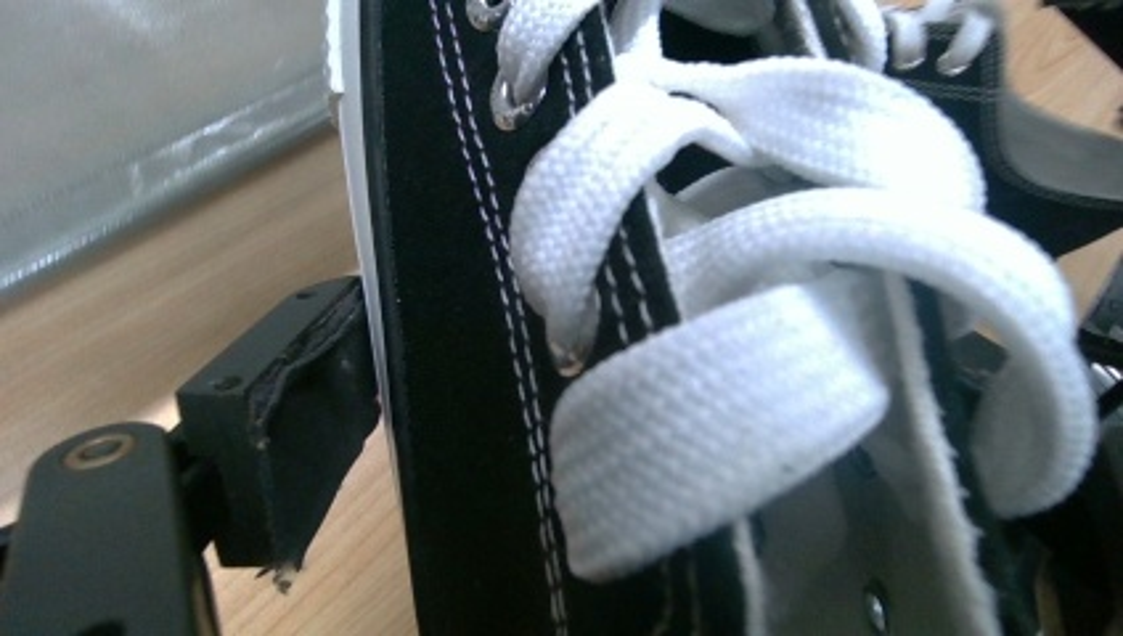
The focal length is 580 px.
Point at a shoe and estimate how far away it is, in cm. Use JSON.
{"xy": [660, 382], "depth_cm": 5.6}
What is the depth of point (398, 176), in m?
0.086
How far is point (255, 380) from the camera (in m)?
0.072
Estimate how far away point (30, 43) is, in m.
0.208
